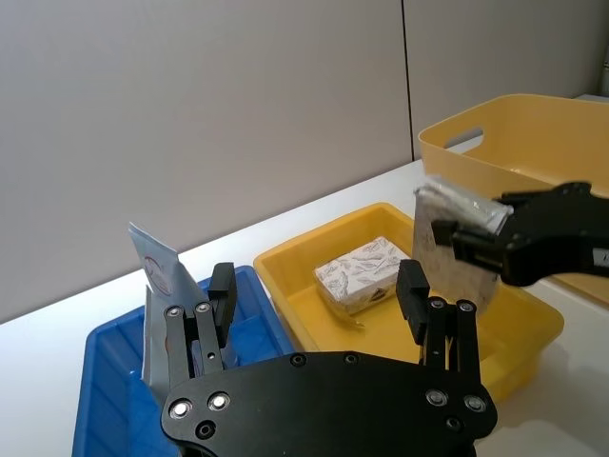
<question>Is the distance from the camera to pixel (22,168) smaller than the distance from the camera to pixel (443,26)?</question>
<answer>yes</answer>
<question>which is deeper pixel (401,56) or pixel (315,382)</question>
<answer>pixel (401,56)</answer>
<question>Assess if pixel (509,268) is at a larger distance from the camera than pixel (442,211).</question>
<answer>no</answer>
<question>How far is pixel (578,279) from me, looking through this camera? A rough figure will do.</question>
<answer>approx. 34cm</answer>
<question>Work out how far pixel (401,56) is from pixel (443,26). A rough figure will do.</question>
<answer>approx. 8cm</answer>
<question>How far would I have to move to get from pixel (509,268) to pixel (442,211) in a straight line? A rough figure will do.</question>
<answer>approx. 6cm</answer>
